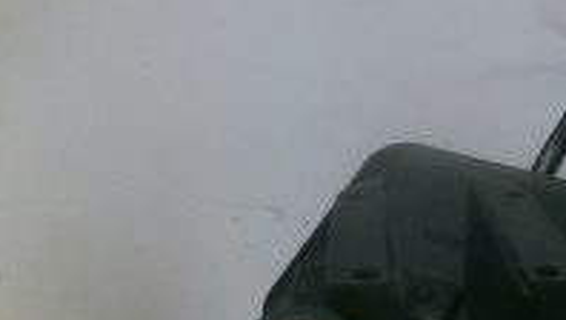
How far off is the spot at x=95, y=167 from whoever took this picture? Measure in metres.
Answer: ~0.262 m
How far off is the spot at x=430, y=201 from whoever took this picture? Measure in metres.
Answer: ~0.111 m
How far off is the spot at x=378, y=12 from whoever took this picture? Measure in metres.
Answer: ~0.309 m
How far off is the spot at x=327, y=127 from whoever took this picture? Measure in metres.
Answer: ~0.249 m
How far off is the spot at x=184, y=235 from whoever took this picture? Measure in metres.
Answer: ~0.221 m
